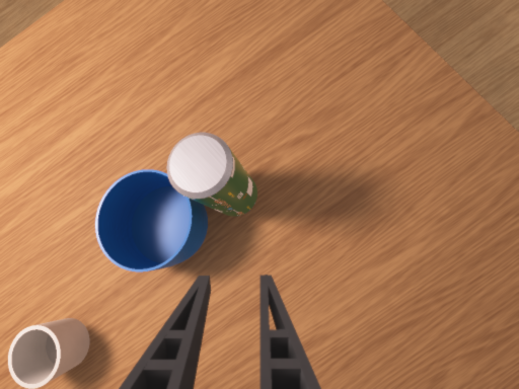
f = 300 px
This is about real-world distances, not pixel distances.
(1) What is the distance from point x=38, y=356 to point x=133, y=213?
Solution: 7.4 inches
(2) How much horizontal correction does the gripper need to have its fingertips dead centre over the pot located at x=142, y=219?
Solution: 5.5 inches
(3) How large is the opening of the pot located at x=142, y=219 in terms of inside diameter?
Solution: 3.9 inches
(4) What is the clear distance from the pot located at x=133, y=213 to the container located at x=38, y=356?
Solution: 4.0 inches
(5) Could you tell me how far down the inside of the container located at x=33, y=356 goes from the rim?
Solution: 1.6 inches
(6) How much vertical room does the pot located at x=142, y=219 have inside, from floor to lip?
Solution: 2.3 inches
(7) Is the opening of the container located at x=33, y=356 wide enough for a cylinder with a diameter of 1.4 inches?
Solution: Yes
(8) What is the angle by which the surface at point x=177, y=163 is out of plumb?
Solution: 90 degrees
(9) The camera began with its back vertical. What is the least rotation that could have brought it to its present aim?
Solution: 77 degrees
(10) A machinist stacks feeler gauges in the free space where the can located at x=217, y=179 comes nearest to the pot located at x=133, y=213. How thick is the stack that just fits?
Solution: 0.4 inches
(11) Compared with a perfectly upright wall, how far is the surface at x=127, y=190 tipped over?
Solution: 2 degrees
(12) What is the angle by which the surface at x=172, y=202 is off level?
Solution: 0 degrees
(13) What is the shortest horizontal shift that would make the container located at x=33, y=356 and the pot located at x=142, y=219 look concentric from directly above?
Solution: 7.2 inches
